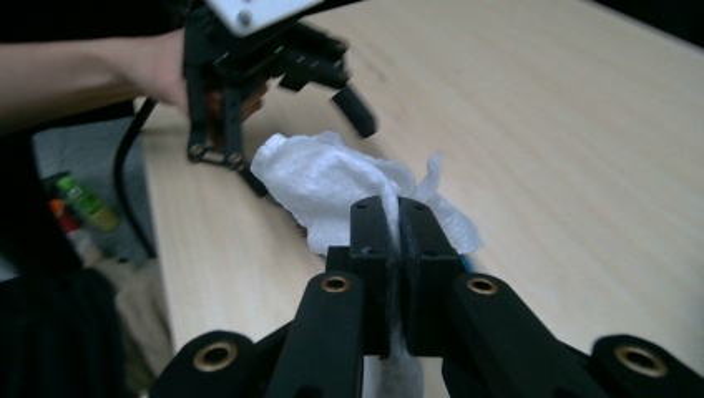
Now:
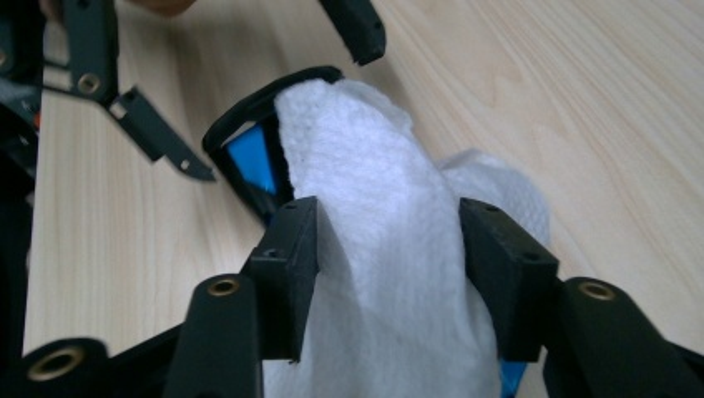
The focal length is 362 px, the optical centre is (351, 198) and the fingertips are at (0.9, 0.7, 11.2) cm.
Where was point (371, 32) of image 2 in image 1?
[367, 121]
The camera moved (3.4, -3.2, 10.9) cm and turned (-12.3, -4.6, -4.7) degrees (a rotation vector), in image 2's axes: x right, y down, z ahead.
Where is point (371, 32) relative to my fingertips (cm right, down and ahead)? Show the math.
In image 1: (367, 121)
Lens distortion: small
With the camera's turn undone = (367, 121) rotated by (12.3, 4.6, 4.7) degrees = (409, 37)
Shift in x = 409 - 371 = 38 px
Pixels from centre = 409 - 351 = 58 px
Depth = (focal length · move right - pixels from centre · move ahead) / shift = (362 · 3.4 - 58 · 10.9) / 38 = (1230.8 - 632.2) / 38 = 598.6 / 38 = 15.8 cm
Right of the camera = (x - centre x) · depth / focal length = (371 - 351) · 15.8 / 362 = 0.9 cm
Down from the camera = (y - centre y) · depth / focal length = (32 - 198) · 15.8 / 362 = -7.2 cm
From the fingertips = (right, down, depth) - fingertips = (0.9, -7.2, 15.8) - (0.9, 0.7, 11.2) = (0.0, -7.9, 4.6) cm
Between the fingers? no
